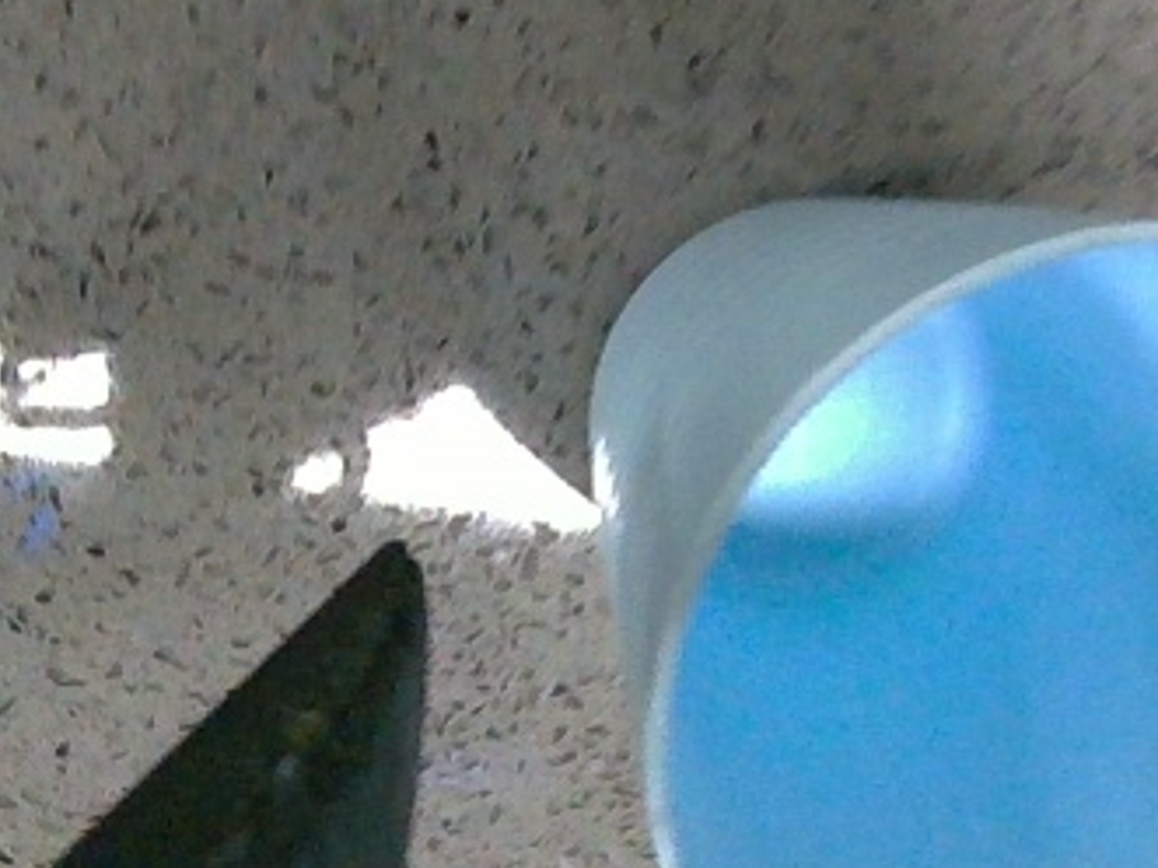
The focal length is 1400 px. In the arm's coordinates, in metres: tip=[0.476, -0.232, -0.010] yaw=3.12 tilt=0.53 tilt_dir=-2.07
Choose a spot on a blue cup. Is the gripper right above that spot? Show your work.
Blue cup: pixel (925, 446)
Where the gripper would land: (555, 444)
Offset right in the image ≈ 0.049 m
Offset up in the image ≈ 0.001 m
Image right, in the arm's axes = (cos(yaw), sin(yaw)) = (cos(3.12), sin(3.12)) = (-1.000, 0.022)
Image up, in the arm's axes = (-sin(yaw), cos(yaw)) = (-0.022, -1.000)
Move = offset right · image right + offset up · image up = 0.049 · (-1.000, 0.022) + 0.001 · (-0.022, -1.000) = (-0.049, 0.000) m
Target = tip + move = (0.476, -0.232) + (-0.049, 0.000) = (0.427, -0.232) m
Distance to move = √((-0.049)² + 0.000²) = 0.049 m
Lined up (within 0.02 m)? 0.049 ≥ 0.02, so no
